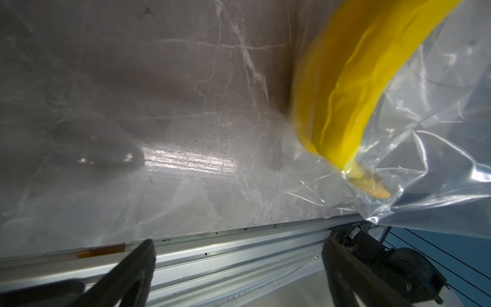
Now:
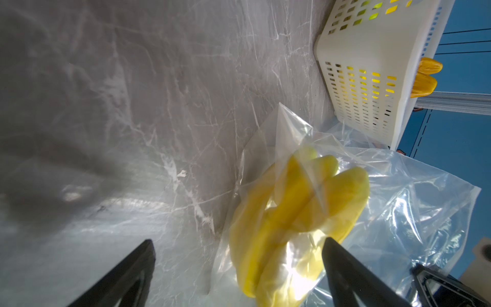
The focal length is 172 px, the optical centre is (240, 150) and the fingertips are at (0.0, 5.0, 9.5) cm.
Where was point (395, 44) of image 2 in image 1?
out of view
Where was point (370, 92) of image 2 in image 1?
out of view
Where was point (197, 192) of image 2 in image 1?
[244, 29]
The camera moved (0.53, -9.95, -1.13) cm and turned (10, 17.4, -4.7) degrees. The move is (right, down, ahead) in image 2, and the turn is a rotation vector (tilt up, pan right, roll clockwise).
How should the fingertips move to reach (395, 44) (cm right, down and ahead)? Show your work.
Match in image 1: out of view, so can't triangulate
Depth ≈ 13.9 cm
Right of the camera ≈ 12.6 cm
Down from the camera ≈ -8.0 cm
Offset = (right, down, depth) - fingertips = (12.6, -8.0, 13.9) - (0.0, 5.0, 9.5) = (12.6, -13.0, 4.4) cm
Between the fingers? no
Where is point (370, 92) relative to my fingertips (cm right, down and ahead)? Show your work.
Match in image 1: out of view, so can't triangulate
Depth ≈ 20.1 cm
Right of the camera ≈ 15.3 cm
Down from the camera ≈ -6.4 cm
Offset = (right, down, depth) - fingertips = (15.3, -6.4, 20.1) - (0.0, 5.0, 9.5) = (15.3, -11.4, 10.6) cm
Between the fingers? no
